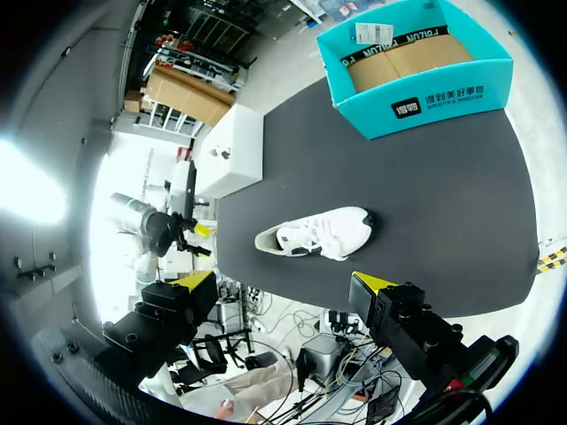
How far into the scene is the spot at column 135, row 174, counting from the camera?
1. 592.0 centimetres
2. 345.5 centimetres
2. 345.5 centimetres
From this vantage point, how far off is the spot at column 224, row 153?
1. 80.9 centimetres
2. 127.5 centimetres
1. 80.9 centimetres
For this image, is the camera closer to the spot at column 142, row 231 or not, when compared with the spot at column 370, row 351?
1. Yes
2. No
1. Yes
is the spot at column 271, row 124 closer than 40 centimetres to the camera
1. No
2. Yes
1. No
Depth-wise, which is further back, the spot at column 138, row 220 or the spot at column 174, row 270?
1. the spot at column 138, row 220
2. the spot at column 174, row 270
2. the spot at column 174, row 270
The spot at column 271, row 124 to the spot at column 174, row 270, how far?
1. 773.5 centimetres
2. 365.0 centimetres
2. 365.0 centimetres
